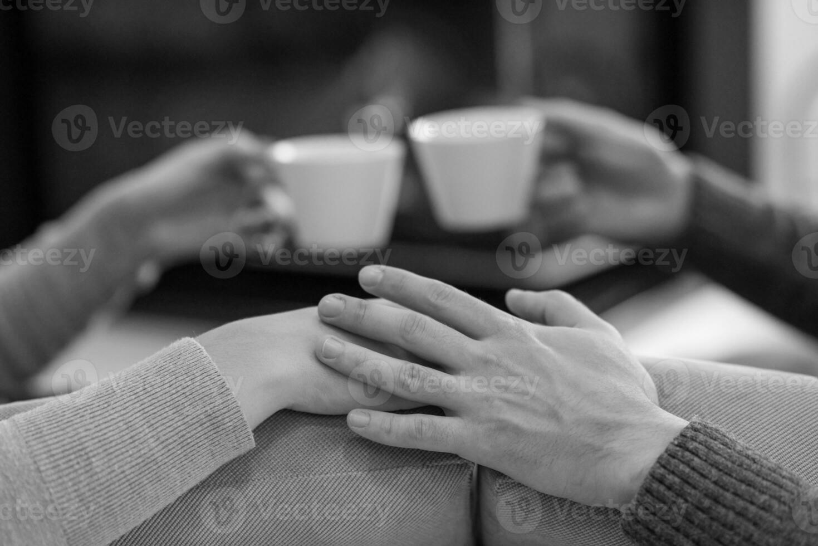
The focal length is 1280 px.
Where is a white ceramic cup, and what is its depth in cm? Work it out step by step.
Location: (340, 190)
Opposite edges: (270, 147), (392, 221)
Size in the image = √((392 − 270)² + (221 − 147)²) = 143 px
Physical size ≈ 8.9 cm
Distance = focal length × physical size ÷ size in the image = 1280 × 8.9 ÷ 143 = 79.7 cm
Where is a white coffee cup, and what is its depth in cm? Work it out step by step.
Location: (479, 165)
Opposite edges: (443, 227), (510, 106)
Size in the image = √((510 − 443)² + (227 − 106)²) = 138 px
Physical size ≈ 8.8 cm
Distance = focal length × physical size ÷ size in the image = 1280 × 8.8 ÷ 138 = 81.6 cm
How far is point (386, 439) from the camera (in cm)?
57.2
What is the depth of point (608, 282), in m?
1.084
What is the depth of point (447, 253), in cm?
108.5
